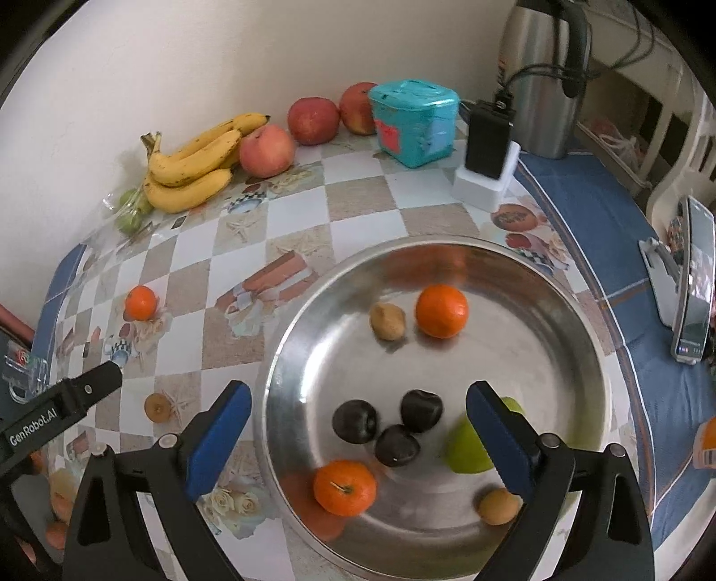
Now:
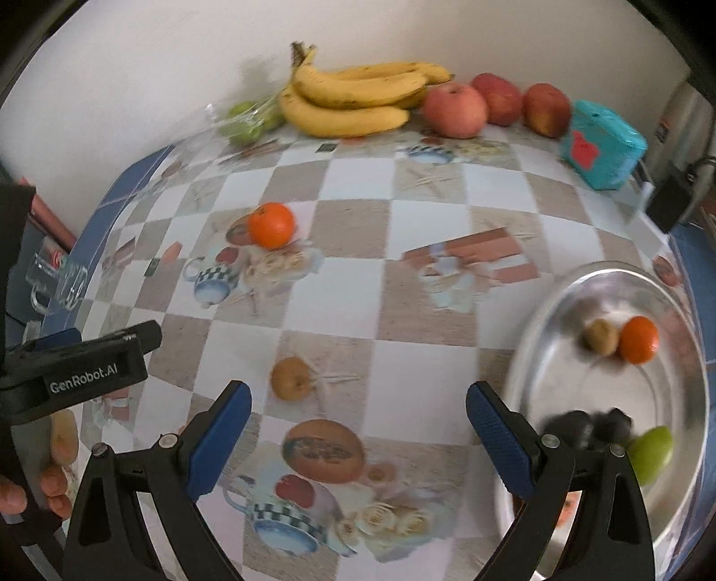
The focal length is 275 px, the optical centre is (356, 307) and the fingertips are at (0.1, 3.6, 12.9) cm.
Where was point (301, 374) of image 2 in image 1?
[157, 403]
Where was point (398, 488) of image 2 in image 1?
[230, 477]
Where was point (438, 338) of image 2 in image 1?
[237, 360]
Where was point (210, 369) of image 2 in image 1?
[124, 414]
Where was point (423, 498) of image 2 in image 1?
[247, 484]
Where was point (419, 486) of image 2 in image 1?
[242, 474]
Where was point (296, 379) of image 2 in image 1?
[155, 406]
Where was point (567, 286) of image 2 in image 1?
[321, 287]
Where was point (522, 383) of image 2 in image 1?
[288, 387]
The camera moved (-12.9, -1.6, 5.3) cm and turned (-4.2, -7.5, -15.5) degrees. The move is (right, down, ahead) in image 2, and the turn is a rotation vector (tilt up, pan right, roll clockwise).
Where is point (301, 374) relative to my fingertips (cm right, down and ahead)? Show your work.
Match in image 1: (157, 403)
Lens distortion: too large to triangulate
Depth by eye ≈ 15.5 cm
Right of the camera ≈ -3.2 cm
Down from the camera ≈ 3.9 cm
Offset = (right, down, depth) − fingertips = (-3.2, 3.9, 15.5) − (0.1, 3.6, 12.9) = (-3.3, 0.3, 2.6) cm
Between the fingers? no
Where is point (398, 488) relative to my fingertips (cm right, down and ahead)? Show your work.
Match in image 1: (230, 477)
Lens distortion: too large to triangulate
Depth by eye ≈ 13.4 cm
Right of the camera ≈ 2.5 cm
Down from the camera ≈ 10.6 cm
Offset = (right, down, depth) − fingertips = (2.5, 10.6, 13.4) − (0.1, 3.6, 12.9) = (2.4, 7.0, 0.5) cm
Between the fingers? no
